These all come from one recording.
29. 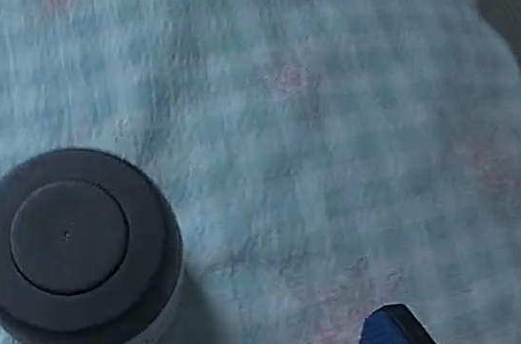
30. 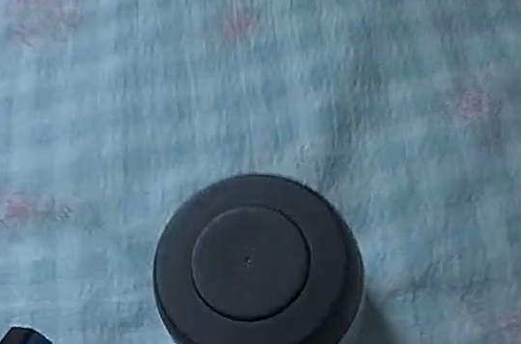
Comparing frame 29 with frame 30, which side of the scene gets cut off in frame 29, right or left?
left
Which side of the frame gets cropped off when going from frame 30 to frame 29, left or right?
left
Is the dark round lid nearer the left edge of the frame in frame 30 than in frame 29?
no
